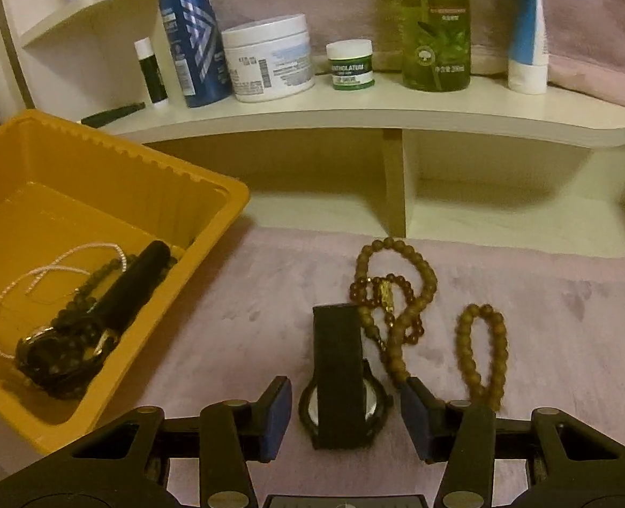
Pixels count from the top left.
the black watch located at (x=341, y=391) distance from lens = 6.9 inches
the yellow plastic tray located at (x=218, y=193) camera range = 11.1 inches
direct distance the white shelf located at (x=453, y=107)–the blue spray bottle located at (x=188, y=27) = 8.1 inches
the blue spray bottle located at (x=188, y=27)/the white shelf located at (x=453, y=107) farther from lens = the blue spray bottle
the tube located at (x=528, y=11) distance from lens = 7.6 inches
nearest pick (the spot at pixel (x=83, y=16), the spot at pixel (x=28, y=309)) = the spot at pixel (x=28, y=309)
